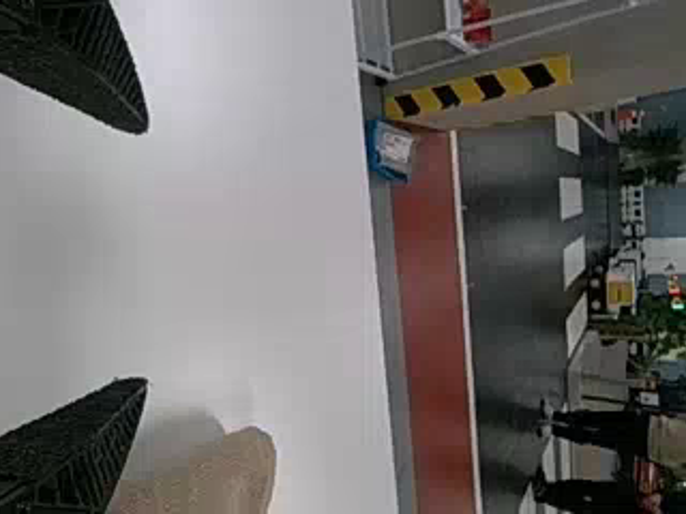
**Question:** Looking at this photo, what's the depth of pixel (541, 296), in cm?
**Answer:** Around 500.5cm

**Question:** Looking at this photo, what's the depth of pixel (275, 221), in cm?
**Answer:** Around 39.0cm

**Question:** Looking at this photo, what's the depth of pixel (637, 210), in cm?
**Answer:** Around 1264.6cm

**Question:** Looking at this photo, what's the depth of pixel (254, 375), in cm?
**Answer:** Around 36.7cm

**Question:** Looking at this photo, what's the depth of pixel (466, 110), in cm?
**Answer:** Around 221.6cm

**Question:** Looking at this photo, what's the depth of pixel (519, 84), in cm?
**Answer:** Around 186.5cm

